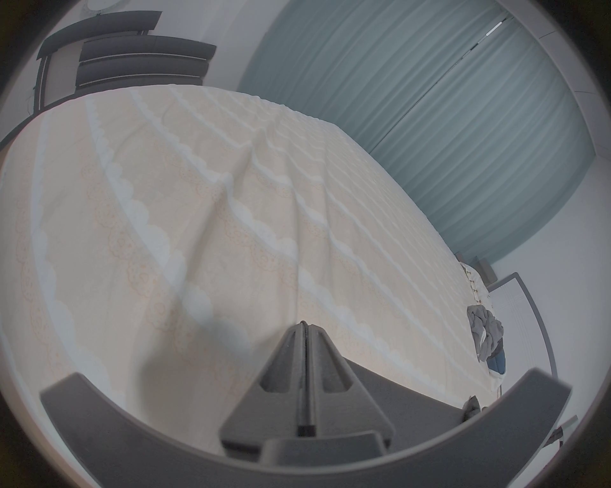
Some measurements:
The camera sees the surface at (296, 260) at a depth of 14 cm.
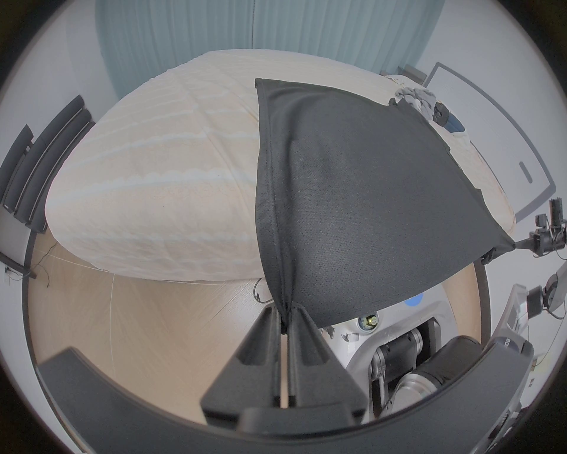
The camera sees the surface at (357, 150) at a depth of 19 cm.
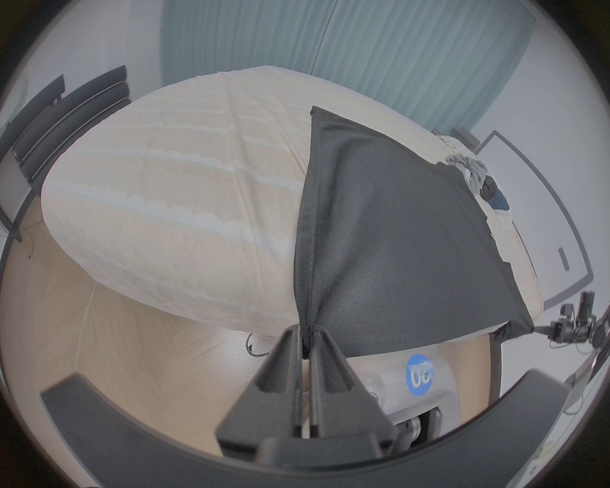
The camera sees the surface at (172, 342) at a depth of 37 cm.
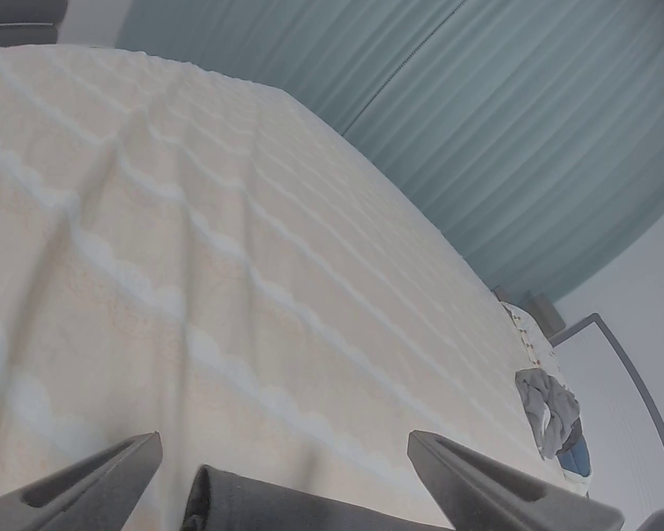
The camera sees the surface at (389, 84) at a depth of 130 cm.
